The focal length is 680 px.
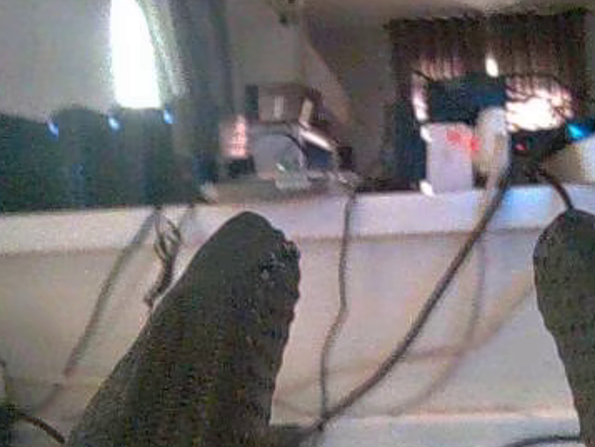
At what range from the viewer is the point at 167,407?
66mm

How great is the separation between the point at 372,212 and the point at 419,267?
0.07 meters

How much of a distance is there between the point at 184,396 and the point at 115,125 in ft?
2.24

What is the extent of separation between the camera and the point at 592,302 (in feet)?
0.27

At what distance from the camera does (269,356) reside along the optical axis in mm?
87

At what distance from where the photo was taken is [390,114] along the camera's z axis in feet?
2.15

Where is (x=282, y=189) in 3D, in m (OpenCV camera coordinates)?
(-0.012, -0.028, 0.562)

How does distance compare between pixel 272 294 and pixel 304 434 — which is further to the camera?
pixel 304 434

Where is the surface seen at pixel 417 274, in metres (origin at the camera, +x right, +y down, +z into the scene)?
(0.108, 0.046, 0.596)

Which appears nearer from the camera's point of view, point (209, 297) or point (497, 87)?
point (209, 297)

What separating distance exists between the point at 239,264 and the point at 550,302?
4.8 centimetres

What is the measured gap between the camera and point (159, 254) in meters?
0.60

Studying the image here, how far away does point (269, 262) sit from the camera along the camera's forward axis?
0.09m

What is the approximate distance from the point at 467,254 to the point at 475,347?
0.08 meters

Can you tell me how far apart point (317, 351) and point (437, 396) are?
117 millimetres

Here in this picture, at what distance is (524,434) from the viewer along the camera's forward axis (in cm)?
58.2

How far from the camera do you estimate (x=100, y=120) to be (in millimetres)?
731

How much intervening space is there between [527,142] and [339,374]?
0.28 m

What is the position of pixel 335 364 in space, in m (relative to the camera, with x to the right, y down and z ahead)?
(0.036, 0.129, 0.614)

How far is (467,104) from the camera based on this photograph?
634mm

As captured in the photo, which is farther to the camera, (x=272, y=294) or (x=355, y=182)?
(x=355, y=182)
